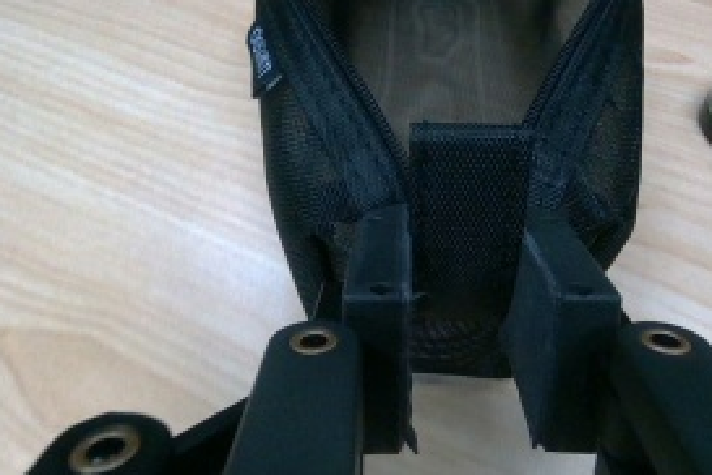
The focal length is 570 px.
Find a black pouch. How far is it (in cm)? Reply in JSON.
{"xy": [449, 92], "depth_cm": 22.3}
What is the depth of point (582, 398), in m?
0.078
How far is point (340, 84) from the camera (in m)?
0.099
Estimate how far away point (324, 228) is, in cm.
10.0
